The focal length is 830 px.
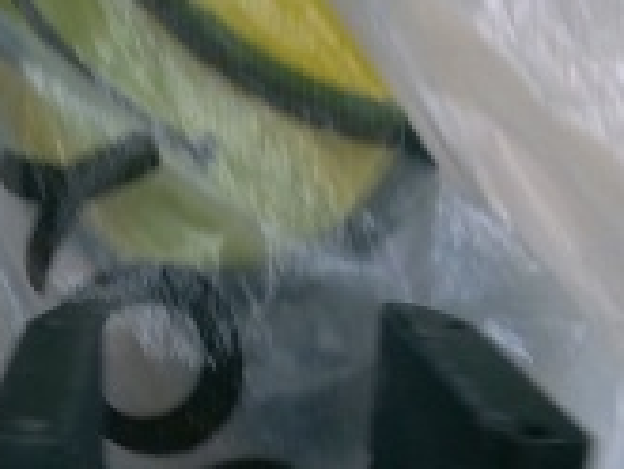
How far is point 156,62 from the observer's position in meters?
0.155

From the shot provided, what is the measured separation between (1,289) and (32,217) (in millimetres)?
17

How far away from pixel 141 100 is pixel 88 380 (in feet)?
0.272

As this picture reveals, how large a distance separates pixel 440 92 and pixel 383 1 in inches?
1.08

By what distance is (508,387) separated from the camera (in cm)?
8.4

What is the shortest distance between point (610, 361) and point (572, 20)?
0.085 meters

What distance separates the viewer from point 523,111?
0.207 m

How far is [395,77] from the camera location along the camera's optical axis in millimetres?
205

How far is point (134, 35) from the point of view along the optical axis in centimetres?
15.5

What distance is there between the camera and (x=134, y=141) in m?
0.154

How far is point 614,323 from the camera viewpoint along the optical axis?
192 millimetres

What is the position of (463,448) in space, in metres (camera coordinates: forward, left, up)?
(0.079, -0.014, -0.020)

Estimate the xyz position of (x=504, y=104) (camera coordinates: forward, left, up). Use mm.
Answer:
(207, -44, 30)

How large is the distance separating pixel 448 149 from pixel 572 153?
29 millimetres

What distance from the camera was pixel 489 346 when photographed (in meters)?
0.093

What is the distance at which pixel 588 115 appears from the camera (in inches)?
8.27

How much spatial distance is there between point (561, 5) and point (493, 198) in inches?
2.20

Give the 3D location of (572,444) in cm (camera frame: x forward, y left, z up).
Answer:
(7.4, -2.2, -1.8)
